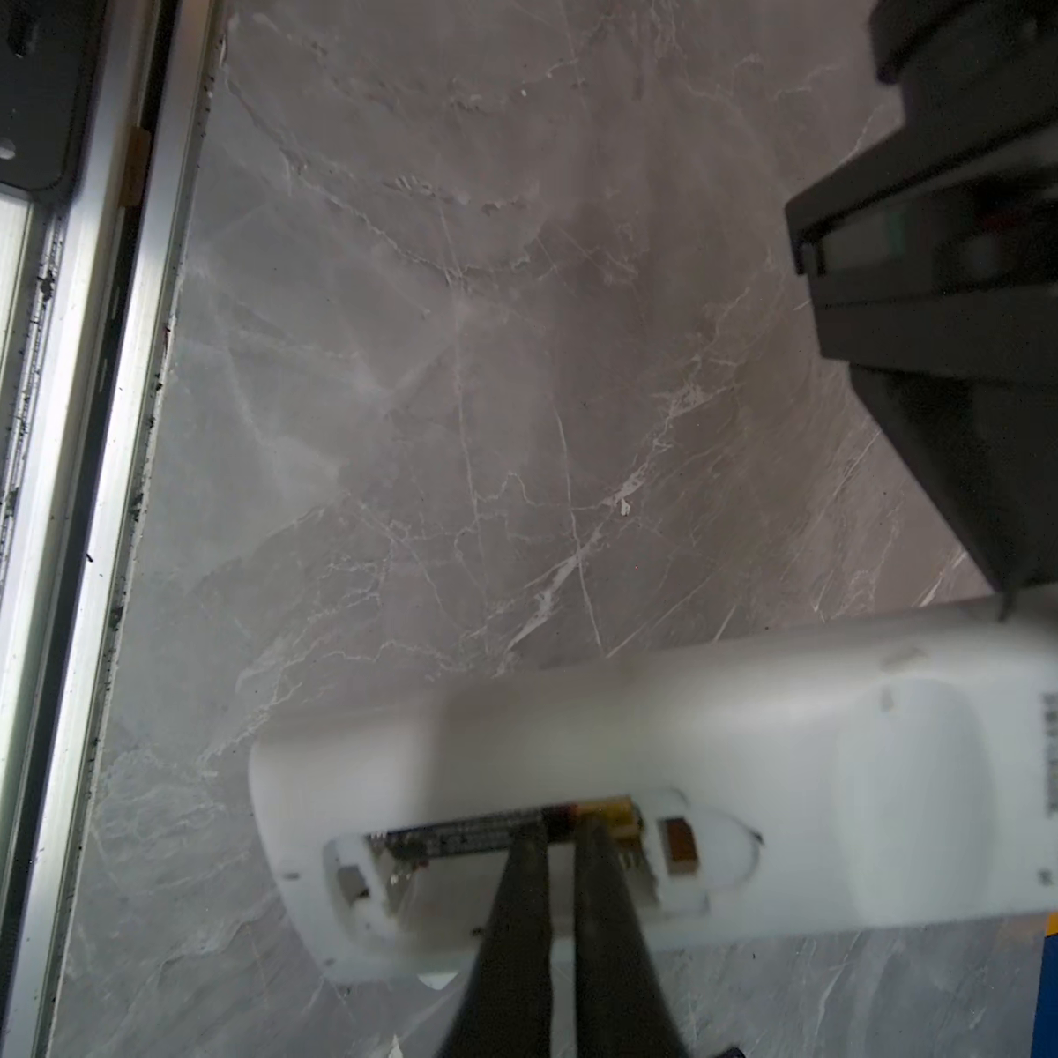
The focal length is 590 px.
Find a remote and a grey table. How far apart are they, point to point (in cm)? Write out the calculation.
Remote: at (754, 750), depth ≈ 8.6 cm
Grey table: at (479, 413), depth ≈ 26.1 cm
Difference across the image ≈ 9.9 cm
Depth difference = 26.1 - 8.6 = 17.5 cm
Total distance = √(difference across the image² + depth difference²) = √(9.9² + 17.5²) = 20.1 cm
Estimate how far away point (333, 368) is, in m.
0.23
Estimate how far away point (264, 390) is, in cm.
22.3
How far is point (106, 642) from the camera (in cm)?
20.5
